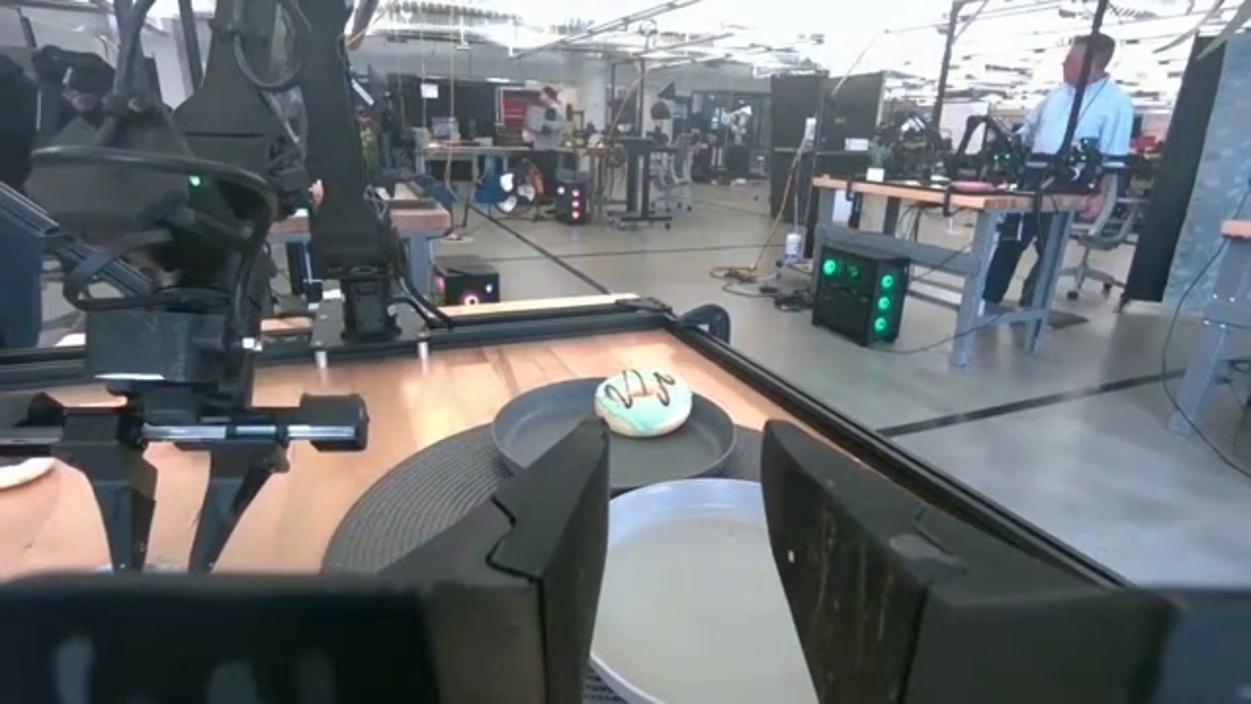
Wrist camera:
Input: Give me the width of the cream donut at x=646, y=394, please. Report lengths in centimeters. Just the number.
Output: 8.0
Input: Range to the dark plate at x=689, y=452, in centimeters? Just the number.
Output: 50.2
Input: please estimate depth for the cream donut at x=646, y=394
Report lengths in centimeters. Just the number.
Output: 53.7
